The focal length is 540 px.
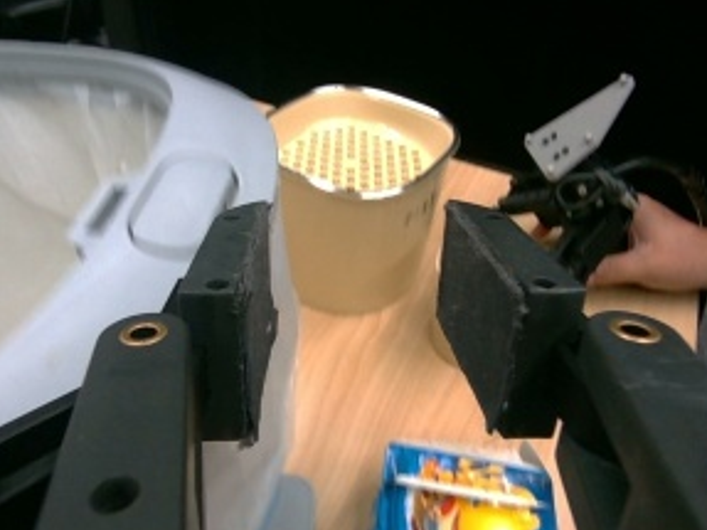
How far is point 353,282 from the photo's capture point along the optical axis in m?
0.417

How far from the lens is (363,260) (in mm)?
402

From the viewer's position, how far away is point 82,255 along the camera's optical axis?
0.122 m

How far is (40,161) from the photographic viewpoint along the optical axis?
22.6cm

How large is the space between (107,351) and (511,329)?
57mm

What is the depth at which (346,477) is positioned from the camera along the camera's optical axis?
0.343 meters

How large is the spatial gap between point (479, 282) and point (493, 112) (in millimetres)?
940

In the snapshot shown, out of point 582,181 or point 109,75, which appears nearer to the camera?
point 109,75

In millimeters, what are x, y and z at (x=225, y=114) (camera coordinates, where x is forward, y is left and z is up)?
(170, 42, 49)

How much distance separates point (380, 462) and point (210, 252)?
0.299 meters

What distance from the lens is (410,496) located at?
0.287 metres

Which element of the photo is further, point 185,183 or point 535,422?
point 185,183

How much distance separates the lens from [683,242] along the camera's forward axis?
456mm

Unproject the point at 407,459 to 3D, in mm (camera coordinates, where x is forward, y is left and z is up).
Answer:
(294, -29, -106)

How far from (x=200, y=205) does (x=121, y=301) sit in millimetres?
35

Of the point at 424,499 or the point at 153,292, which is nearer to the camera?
the point at 153,292

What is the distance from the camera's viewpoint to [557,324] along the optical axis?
79 mm
